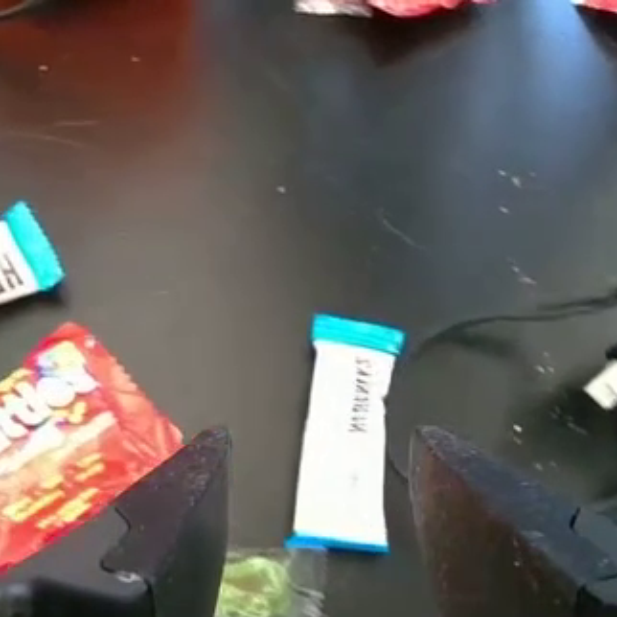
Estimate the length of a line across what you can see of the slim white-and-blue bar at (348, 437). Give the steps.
True size ~ 8.3 cm
Opposite edges: (336, 549), (362, 323)
Size in pixels = sqrt((362 - 336)**2 + (549 - 323)**2) = 227 px
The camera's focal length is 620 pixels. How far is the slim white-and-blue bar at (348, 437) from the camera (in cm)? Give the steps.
Distance from the camera = focal length * true size / size in pixels = 620 * 8.3 / 227 = 22.7 cm
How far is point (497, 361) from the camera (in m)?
0.245
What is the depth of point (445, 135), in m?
0.297
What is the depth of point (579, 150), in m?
0.302
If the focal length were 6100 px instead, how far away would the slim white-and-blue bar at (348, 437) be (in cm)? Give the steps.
Distance from the camera = focal length * true size / size in pixels = 6100 * 8.3 / 227 = 223.0 cm
